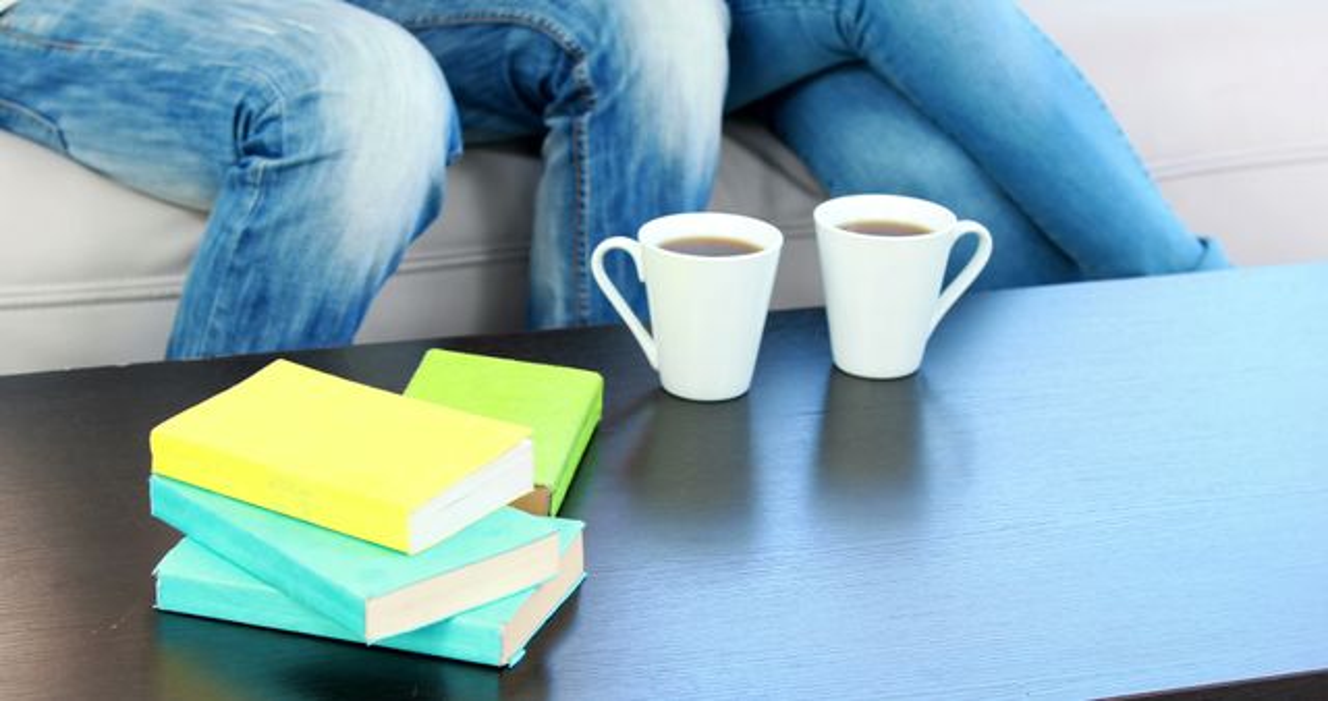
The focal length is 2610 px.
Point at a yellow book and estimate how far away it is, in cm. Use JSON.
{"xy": [347, 457], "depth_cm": 128.1}
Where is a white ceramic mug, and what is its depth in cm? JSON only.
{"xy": [700, 301], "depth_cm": 150.5}
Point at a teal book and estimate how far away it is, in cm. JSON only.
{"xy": [438, 639], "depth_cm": 123.4}
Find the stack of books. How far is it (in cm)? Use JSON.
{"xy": [378, 505], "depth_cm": 123.3}
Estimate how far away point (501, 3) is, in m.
1.942
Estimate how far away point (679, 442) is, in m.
1.479
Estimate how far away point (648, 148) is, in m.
1.957
